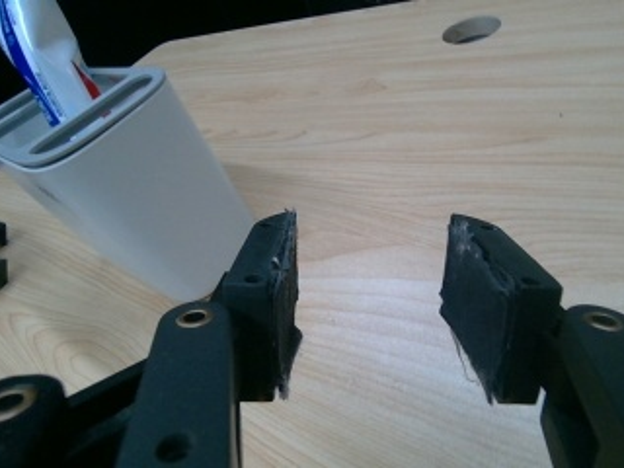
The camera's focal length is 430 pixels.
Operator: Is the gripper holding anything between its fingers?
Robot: No, it's empty.
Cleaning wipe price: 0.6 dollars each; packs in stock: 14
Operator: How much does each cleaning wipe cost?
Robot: Each cleaning wipe costs 0.6 dollars.
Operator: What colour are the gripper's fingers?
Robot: Black
Operator: Farther one, the point at (480,240) or the tube near (38,49)?
Robot: tube near (38,49)
Operator: From the camera, how far is the holder near (117,176)? Give it in centimetres. Number only.
Robot: 19.5
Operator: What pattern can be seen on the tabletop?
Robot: The tabletop has a streaky wood grain pattern.
